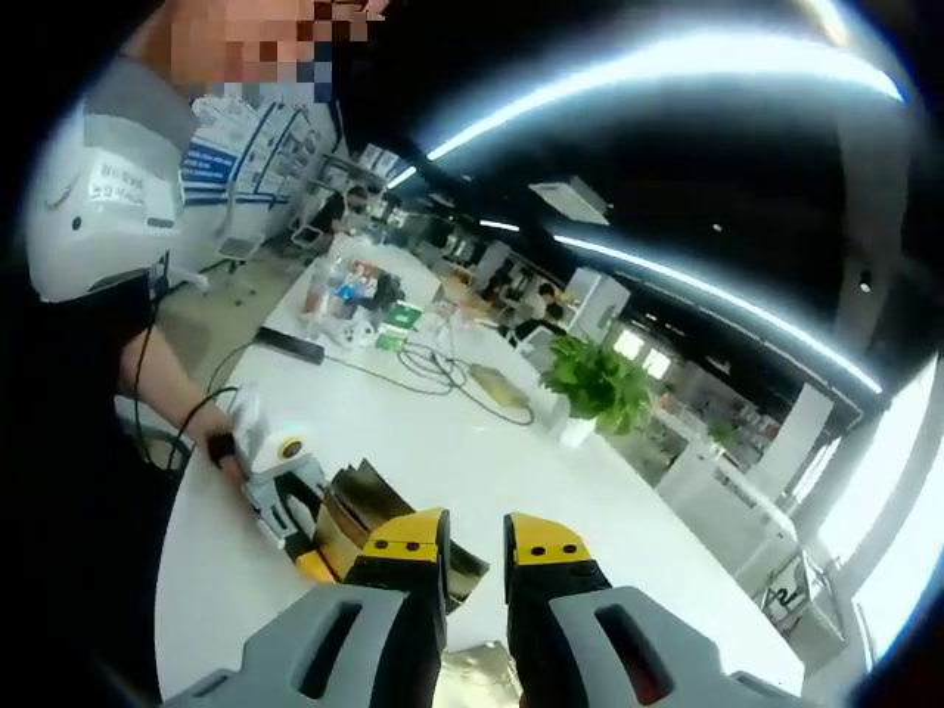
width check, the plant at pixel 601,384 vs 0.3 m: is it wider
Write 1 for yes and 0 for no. 0
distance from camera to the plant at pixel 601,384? 0.783 m
